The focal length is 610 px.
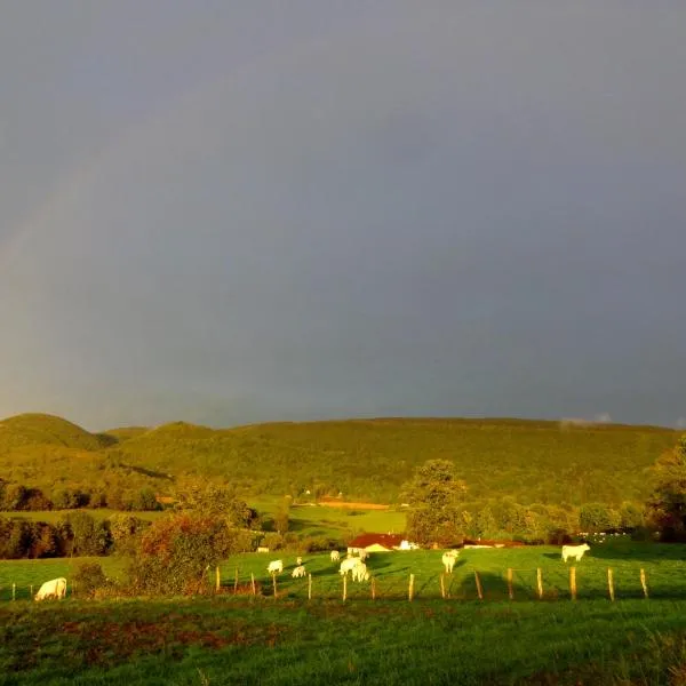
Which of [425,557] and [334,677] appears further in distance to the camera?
[425,557]

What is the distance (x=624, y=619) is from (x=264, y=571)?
46.0m

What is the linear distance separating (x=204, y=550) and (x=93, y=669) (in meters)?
24.4

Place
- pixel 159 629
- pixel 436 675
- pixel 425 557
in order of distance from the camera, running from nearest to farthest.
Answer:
pixel 436 675, pixel 159 629, pixel 425 557

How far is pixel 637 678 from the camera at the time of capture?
8.48m

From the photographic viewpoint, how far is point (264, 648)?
1672 cm

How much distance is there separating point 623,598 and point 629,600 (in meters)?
5.40

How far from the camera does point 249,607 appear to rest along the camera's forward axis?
91.0 ft

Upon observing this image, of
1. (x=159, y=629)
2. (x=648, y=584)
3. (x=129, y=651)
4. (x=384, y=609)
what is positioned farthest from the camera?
(x=648, y=584)

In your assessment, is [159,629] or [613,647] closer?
[613,647]

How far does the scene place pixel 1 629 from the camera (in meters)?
20.8

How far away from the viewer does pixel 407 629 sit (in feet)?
64.1

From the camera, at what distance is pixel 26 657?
16.5 metres

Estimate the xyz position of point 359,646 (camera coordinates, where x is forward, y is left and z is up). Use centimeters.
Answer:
(1634, -44, -813)

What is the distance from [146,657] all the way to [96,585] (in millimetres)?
29550

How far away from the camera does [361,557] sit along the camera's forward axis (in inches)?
2456

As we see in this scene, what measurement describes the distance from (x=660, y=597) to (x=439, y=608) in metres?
14.3

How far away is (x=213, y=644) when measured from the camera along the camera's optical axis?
1798 centimetres

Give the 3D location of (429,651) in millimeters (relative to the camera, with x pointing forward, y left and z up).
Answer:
(14781, -2090, -7459)

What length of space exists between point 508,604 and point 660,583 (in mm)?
18081

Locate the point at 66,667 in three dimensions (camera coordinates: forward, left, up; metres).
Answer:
(15.34, 6.94, -8.15)

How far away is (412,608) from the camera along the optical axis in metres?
26.4

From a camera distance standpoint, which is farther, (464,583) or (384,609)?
(464,583)
